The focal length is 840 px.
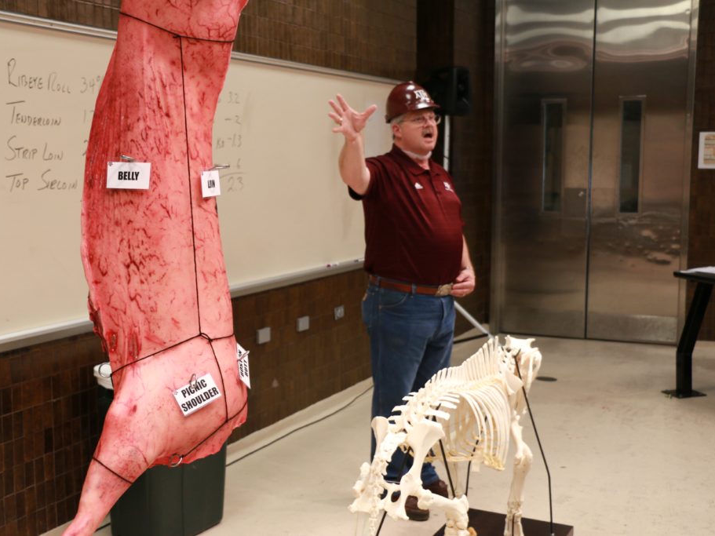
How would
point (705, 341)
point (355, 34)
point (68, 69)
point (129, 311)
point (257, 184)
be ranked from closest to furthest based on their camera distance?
1. point (129, 311)
2. point (68, 69)
3. point (257, 184)
4. point (355, 34)
5. point (705, 341)

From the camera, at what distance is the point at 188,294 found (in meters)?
1.09

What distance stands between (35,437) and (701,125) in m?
5.76

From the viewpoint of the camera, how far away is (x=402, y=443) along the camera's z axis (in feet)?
6.87

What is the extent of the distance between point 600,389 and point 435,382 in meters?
3.64

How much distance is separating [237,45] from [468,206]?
3.41m

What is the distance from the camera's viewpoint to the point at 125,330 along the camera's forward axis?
41.1 inches

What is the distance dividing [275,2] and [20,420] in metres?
2.59

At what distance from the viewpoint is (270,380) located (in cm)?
470

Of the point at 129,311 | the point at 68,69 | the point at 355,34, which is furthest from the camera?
the point at 355,34

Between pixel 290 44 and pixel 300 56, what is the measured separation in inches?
4.6

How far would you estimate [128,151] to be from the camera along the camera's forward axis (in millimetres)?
1038

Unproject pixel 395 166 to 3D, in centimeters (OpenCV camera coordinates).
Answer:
(16, -41, 343)

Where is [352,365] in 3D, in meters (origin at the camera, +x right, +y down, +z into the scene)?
(-0.04, 0.65, 5.58)

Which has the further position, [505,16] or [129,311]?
[505,16]

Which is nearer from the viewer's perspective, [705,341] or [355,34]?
[355,34]

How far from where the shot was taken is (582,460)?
4.39 meters

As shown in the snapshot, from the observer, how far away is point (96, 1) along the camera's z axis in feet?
11.0

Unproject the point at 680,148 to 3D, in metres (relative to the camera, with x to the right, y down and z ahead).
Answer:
(2.64, -0.98, 6.93)

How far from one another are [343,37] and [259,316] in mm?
1864

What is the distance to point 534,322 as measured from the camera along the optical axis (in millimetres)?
7605

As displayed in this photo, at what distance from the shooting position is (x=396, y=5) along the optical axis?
5.89 meters
